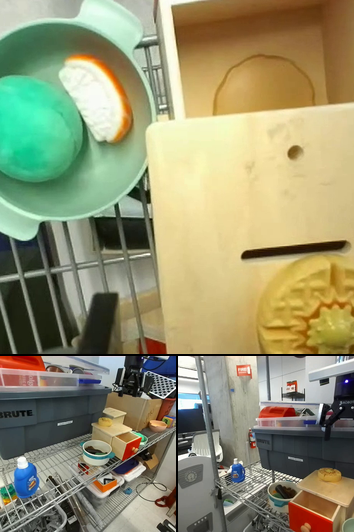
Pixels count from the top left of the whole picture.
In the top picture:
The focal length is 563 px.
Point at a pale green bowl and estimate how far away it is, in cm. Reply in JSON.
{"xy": [110, 173], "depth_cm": 37.0}
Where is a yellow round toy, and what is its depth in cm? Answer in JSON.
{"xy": [332, 322], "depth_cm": 28.9}
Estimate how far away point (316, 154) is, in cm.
28.9
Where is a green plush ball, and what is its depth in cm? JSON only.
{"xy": [28, 128], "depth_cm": 32.1}
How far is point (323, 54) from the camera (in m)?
0.36
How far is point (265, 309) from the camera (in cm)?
29.8
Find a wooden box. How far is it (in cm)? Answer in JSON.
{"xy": [213, 199], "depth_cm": 29.3}
